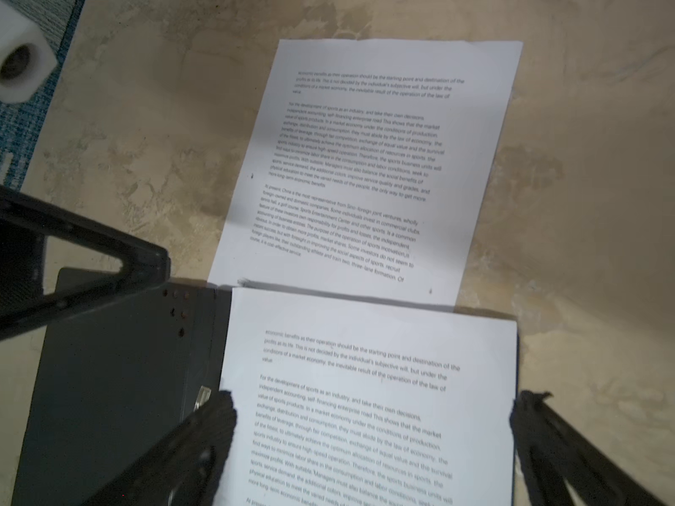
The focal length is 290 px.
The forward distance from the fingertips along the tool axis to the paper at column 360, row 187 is 0.157 meters.
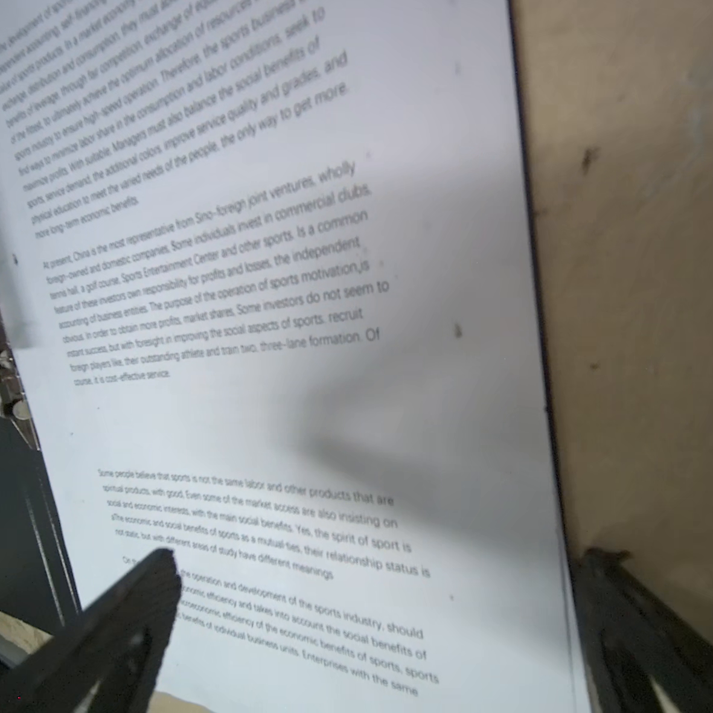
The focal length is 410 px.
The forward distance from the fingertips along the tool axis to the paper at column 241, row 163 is 0.063 meters.
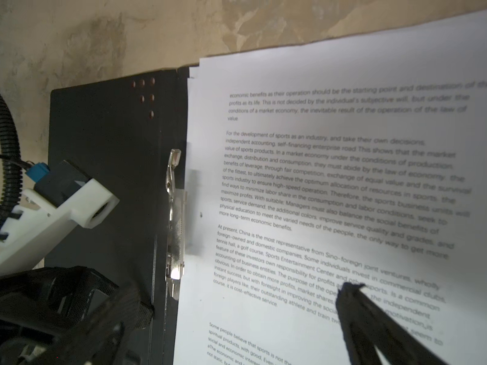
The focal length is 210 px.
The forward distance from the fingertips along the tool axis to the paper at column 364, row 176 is 0.055 meters.
